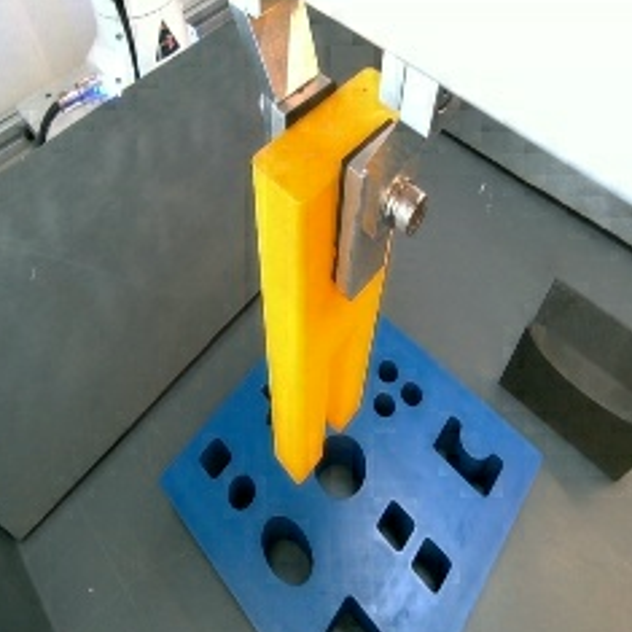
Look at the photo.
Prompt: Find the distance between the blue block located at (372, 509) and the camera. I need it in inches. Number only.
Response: 13.0

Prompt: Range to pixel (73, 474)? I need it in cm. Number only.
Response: 38.3

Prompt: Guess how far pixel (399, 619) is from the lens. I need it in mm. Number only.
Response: 294

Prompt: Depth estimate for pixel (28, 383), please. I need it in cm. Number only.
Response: 35.8

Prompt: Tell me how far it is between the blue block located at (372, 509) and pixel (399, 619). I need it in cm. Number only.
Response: 6.1

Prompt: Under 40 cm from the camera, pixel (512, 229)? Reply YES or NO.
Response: NO

